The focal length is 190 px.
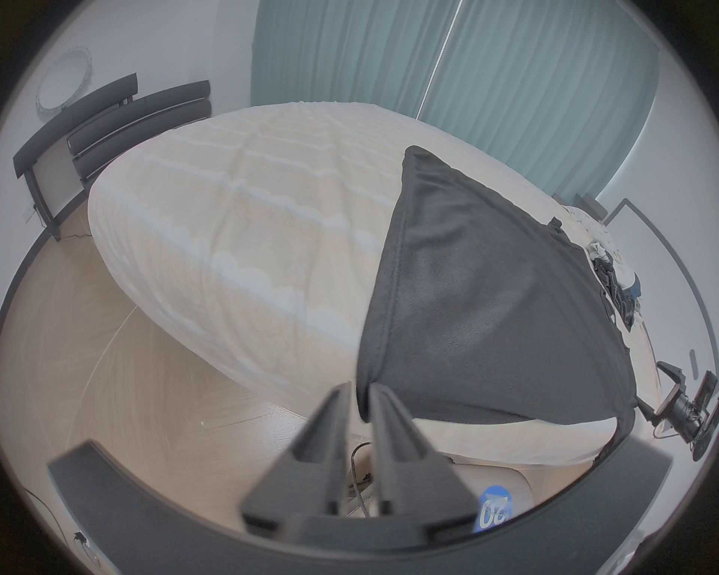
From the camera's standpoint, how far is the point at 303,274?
12.2 centimetres

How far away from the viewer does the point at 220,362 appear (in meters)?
0.175

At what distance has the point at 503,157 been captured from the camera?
3.682ft

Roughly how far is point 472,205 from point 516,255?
9.1 centimetres

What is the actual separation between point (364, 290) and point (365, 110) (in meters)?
0.944

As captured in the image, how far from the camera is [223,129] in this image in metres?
0.247

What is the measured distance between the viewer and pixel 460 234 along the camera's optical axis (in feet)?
0.612

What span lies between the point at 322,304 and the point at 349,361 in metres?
0.037

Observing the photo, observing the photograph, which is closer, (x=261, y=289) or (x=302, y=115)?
(x=261, y=289)

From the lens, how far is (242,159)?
0.621 feet

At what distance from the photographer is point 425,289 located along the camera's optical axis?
0.430ft

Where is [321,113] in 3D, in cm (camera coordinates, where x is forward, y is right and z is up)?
(44.2, -10.8, 50.8)

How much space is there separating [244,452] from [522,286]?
617 millimetres

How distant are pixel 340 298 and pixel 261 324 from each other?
0.051 meters

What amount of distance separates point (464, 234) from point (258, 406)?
552 mm

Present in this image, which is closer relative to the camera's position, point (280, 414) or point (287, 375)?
point (287, 375)

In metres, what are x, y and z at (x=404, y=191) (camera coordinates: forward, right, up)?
(0.213, 0.054, 0.114)

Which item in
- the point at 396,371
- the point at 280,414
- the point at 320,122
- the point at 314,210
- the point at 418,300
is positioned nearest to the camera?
the point at 396,371

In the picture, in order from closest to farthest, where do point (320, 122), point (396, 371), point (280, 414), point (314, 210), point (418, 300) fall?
point (396, 371)
point (418, 300)
point (314, 210)
point (320, 122)
point (280, 414)

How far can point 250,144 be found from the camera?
8.70 inches

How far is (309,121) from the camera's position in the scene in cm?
35.3

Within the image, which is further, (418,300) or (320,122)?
(320,122)

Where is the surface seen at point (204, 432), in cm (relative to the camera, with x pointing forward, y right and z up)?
(32.4, -37.8, -35.4)
